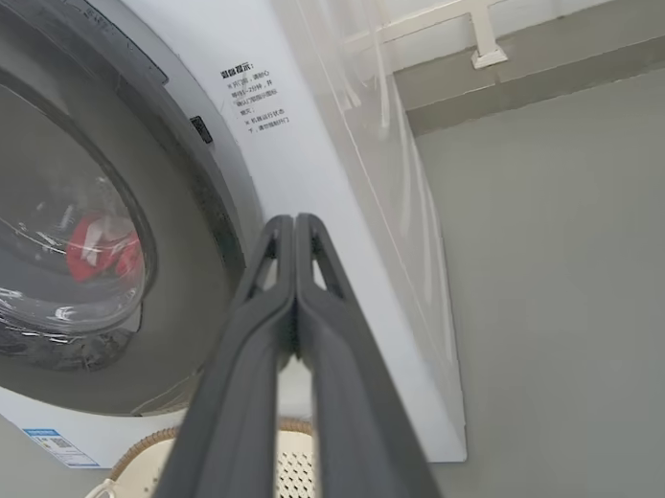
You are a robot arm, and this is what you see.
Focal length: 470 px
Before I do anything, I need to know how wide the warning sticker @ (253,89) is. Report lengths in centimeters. 3.2
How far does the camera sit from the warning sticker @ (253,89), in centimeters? 30.3
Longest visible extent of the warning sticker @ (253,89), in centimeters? 4.6
